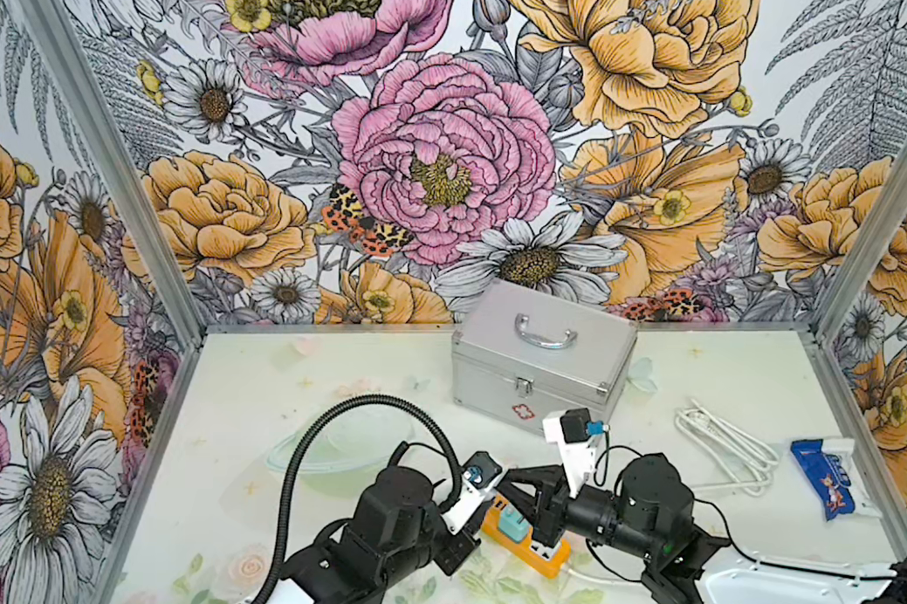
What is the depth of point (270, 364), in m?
1.20
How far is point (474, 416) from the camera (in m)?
1.10
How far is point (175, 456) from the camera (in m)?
1.07
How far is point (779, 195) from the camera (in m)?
1.06
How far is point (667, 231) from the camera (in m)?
1.11
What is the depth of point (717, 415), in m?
1.08
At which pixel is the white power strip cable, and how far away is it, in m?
(747, 463), 1.031 m
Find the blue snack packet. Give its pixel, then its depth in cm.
(828, 475), 99.6 cm
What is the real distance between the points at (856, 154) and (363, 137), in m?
0.75
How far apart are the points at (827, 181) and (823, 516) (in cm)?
52.2
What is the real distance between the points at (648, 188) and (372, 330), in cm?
56.2
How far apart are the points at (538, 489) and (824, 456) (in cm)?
53.9
